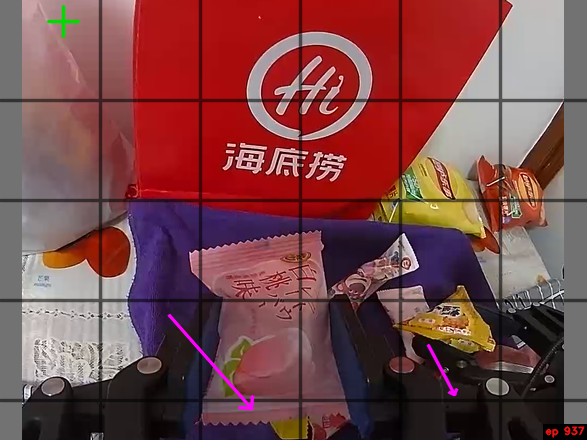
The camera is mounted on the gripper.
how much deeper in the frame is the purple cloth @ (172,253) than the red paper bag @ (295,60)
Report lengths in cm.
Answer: 5.6 centimetres
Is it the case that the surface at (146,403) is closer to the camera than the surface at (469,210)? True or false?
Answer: true
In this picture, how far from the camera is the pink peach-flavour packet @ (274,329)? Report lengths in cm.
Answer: 10.5 centimetres
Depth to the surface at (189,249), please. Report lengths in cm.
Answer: 25.2 centimetres
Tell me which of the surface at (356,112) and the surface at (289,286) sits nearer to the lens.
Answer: the surface at (289,286)
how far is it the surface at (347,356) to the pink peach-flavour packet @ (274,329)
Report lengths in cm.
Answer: 2.9 centimetres
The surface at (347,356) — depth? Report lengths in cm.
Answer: 8.6 centimetres
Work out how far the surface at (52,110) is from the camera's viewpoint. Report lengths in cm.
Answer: 15.8 centimetres
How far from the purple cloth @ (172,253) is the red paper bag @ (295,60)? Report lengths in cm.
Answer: 16.5 centimetres
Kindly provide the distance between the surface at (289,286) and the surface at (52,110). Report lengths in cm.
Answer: 18.0 centimetres
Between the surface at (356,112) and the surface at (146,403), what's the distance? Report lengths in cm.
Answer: 21.7 centimetres
